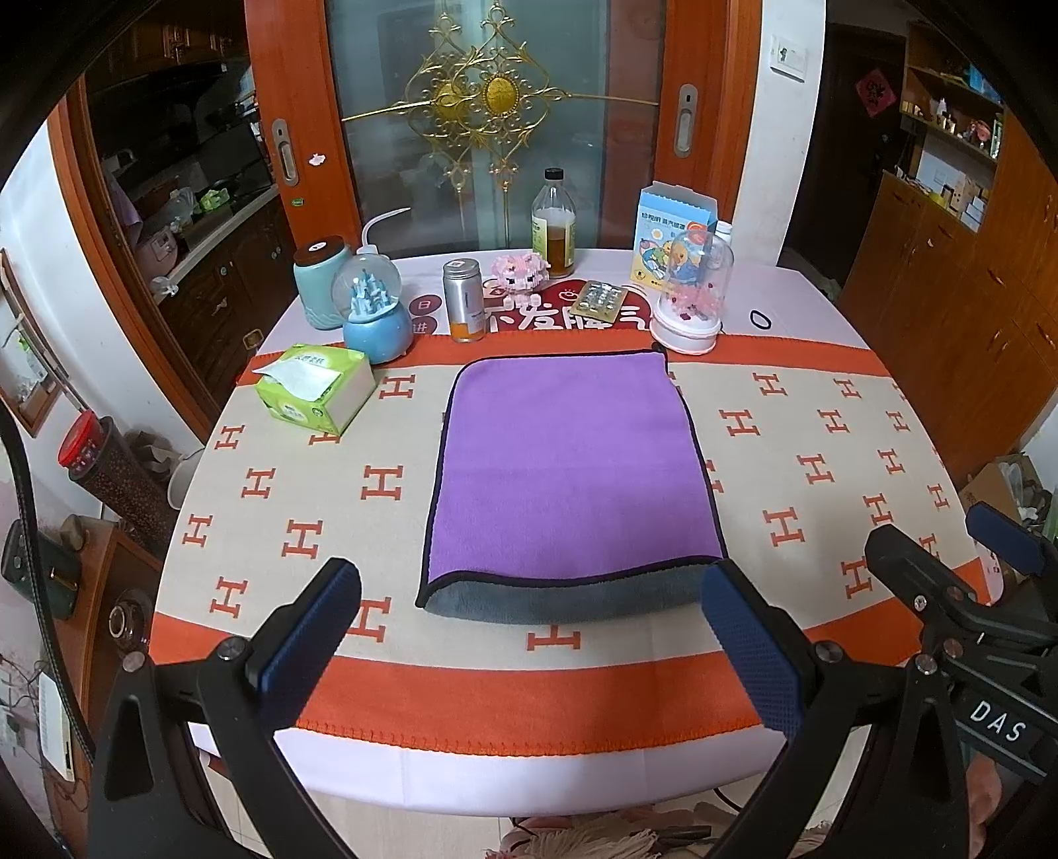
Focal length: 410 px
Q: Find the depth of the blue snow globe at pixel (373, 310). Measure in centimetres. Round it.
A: Estimated at 49 cm.
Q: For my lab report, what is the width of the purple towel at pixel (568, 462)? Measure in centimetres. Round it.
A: Best guess: 30 cm.
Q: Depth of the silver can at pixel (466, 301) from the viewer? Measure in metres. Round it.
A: The depth is 0.52 m.
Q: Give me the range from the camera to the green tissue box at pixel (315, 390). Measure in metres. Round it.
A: I'd estimate 0.42 m.
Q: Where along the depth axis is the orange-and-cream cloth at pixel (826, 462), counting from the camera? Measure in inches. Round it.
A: It's about 17 in away.
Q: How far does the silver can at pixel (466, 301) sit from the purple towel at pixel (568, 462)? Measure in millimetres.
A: Straight line: 261 mm.
